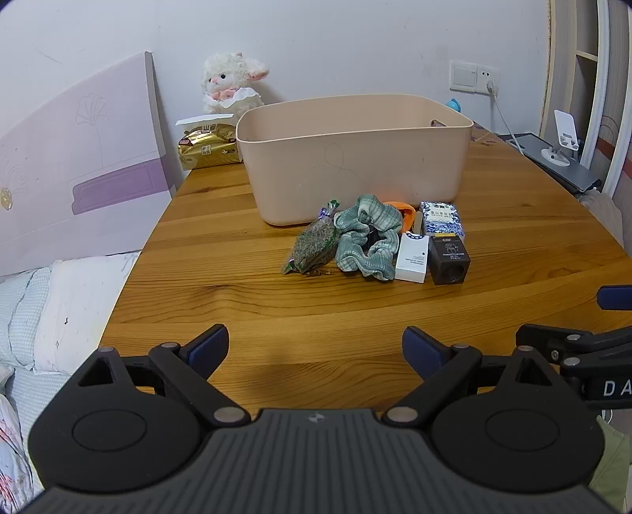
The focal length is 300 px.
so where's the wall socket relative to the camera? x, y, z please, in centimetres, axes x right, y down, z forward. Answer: (45.7, -52.6, 65.2)
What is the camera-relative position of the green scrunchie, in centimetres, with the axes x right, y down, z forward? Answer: (5.4, -2.2, 31.5)
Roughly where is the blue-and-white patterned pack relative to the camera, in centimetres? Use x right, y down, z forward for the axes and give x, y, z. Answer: (14.6, -4.8, 32.7)
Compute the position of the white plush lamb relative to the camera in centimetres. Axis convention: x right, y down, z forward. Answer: (-19.7, -38.9, 55.5)
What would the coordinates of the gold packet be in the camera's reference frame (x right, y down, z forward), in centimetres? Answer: (-21.7, -22.0, 53.7)
